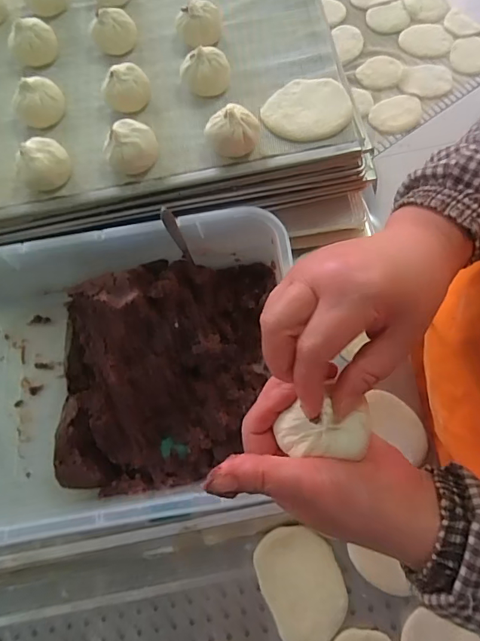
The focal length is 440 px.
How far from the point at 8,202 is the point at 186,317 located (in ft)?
0.766

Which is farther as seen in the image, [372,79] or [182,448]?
[372,79]

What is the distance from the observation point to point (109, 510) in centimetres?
40.0

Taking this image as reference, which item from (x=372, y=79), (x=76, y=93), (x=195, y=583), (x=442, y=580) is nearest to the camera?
(x=442, y=580)

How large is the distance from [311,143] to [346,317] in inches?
12.35

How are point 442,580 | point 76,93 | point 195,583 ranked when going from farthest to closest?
point 76,93, point 195,583, point 442,580

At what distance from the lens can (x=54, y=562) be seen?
0.509 metres

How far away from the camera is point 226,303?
544 mm

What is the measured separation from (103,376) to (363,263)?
35.1 centimetres

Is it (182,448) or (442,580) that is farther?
(182,448)

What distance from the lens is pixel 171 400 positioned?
51.1 cm

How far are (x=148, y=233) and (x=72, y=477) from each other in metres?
0.269

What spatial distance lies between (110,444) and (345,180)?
0.393 meters

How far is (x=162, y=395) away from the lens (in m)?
0.507

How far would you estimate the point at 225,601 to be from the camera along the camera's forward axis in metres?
0.482

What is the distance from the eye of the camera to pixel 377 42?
2.639 feet

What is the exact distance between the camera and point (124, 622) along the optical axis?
0.493m

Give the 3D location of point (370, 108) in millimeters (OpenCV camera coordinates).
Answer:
(240, -391, 757)

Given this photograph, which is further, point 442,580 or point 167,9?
point 167,9

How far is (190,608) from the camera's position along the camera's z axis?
48.5 cm

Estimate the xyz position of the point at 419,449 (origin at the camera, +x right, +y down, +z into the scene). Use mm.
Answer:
(191, 133, 469)

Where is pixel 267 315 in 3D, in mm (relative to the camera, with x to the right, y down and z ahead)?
(16, -4, 239)

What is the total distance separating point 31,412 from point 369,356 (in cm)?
46.2
